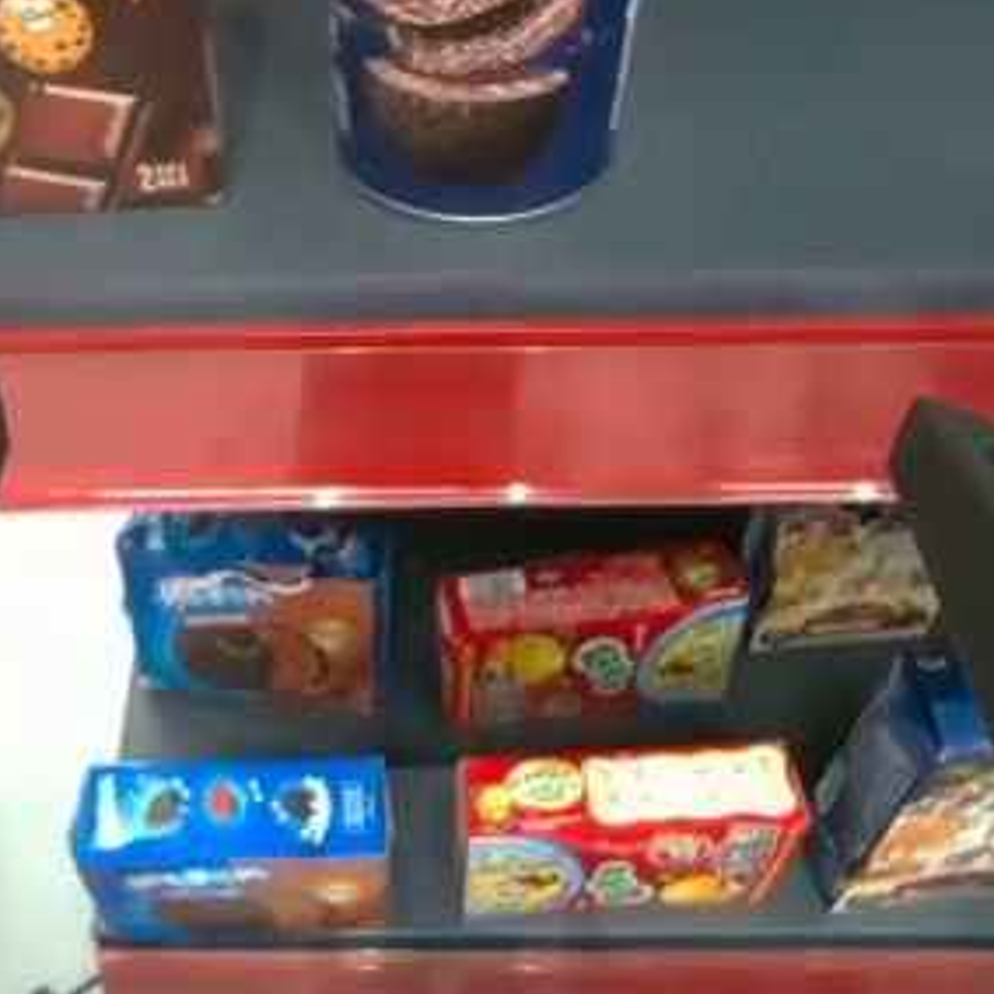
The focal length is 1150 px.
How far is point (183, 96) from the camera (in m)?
0.233
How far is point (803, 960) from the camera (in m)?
0.510
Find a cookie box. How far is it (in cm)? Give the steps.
Location: (617, 827)
Edges: (464, 838), (807, 821)
Apparent size = sqrt((807 - 464)^2 + (838 - 821)^2) = 343 px
Real size ≈ 14.5 cm
Distance = focal length * real size / apparent size = 1150 * 14.5 / 343 = 48.6 cm
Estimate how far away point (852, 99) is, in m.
0.271
